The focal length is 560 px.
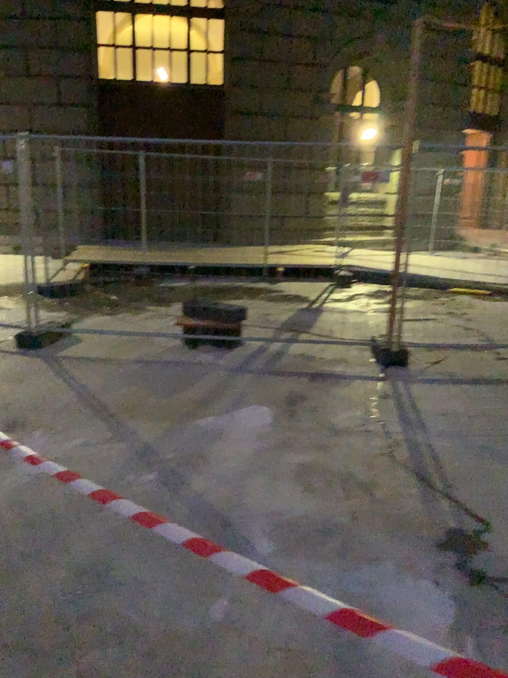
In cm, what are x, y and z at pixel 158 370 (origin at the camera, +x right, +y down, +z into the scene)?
(-80, 33, 477)

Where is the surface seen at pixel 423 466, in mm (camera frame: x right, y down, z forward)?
(986, 778, 3256)

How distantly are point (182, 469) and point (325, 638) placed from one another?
1.40 metres

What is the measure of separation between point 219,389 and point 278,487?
5.04 feet

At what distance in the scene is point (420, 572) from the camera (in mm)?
2324

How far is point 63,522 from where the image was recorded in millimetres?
2590

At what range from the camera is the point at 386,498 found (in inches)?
114

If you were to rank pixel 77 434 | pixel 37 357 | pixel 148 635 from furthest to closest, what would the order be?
pixel 37 357
pixel 77 434
pixel 148 635

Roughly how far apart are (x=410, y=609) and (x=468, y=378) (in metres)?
3.02

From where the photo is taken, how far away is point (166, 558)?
2391mm

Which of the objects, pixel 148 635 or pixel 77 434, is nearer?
pixel 148 635

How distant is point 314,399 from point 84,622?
100 inches

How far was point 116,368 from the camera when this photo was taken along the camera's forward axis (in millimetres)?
4770

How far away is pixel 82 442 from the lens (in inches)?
133

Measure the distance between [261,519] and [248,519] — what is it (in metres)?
0.06

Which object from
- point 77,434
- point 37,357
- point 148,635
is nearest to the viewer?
point 148,635

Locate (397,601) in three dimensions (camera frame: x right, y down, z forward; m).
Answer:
(0.55, 1.03, 2.14)

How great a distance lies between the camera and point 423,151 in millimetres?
4855

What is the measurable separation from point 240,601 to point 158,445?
55.1 inches

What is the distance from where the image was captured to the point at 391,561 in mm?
2385

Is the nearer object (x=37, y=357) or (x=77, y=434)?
(x=77, y=434)

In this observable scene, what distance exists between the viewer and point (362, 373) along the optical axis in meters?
4.85
